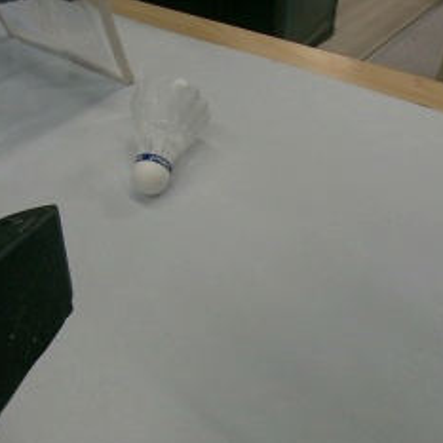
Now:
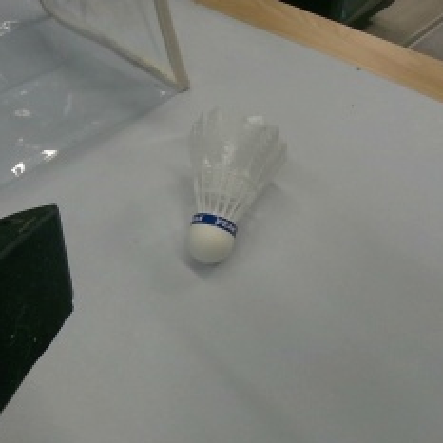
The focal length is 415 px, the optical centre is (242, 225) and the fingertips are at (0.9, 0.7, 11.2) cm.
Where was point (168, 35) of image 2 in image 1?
[114, 41]
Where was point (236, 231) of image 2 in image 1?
[171, 168]
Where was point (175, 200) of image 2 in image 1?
[124, 158]
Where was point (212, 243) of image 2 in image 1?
[151, 175]
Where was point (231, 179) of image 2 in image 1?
[162, 126]
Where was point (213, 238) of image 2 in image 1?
[152, 172]
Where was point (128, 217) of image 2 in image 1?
[84, 172]
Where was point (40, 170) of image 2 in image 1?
[7, 145]
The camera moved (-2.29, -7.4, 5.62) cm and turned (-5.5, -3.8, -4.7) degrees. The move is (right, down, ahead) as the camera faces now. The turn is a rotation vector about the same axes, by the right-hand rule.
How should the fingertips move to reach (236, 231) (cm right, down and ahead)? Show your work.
Same point in image 1: (171, 168)
Lens distortion: small
Corrected for the turn = (171, 168) rotated by (5.5, 3.8, 4.7) degrees = (205, 123)
Shift in y = 123 - 231 = -108 px
Pixels from centre = 123 - 225 = -102 px
Depth = (focal length * move down - pixels from centre * move ahead) / shift = (415 * (-7.4) - (-102) * 5.62) / (-108) = (-3071 - (-573.24)) / (-108) = -2497.76 / (-108) = 23.1 cm
Right of the camera = (x - centre x) * depth / focal length = (236 - 242) * 23.1 / 415 = -0.3 cm
Down from the camera = (y - centre y) * depth / focal length = (231 - 225) * 23.1 / 415 = 0.3 cm
Offset = (right, down, depth) - fingertips = (-0.3, 0.3, 23.1) - (0.9, 0.7, 11.2) = (-1.2, -0.4, 11.9) cm
Between the fingers? no
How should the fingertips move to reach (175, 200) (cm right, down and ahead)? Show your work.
Same point in image 1: (124, 158)
Lens distortion: small
Corrected for the turn = (124, 158) rotated by (5.5, 3.8, 4.7) degrees = (159, 109)
Shift in y = 109 - 200 = -91 px
Pixels from centre = 109 - 225 = -116 px
Depth = (focal length * move down - pixels from centre * move ahead) / shift = (415 * (-7.4) - (-116) * 5.62) / (-91) = (-3071 - (-651.92)) / (-91) = -2419.08 / (-91) = 26.6 cm
Right of the camera = (x - centre x) * depth / focal length = (175 - 242) * 26.6 / 415 = -4.3 cm
Down from the camera = (y - centre y) * depth / focal length = (200 - 225) * 26.6 / 415 = -1.6 cm
Offset = (right, down, depth) - fingertips = (-4.3, -1.6, 26.6) - (0.9, 0.7, 11.2) = (-5.2, -2.3, 15.4) cm
Between the fingers? no
